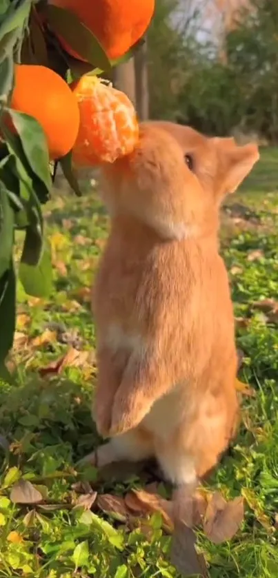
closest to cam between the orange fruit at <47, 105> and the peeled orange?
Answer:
the orange fruit
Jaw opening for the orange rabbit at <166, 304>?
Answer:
approximately 112 mm
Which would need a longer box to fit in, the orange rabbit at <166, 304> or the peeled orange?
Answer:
the orange rabbit
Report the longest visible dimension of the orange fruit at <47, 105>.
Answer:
approximately 57 mm
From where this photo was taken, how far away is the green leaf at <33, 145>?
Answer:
approximately 614 mm
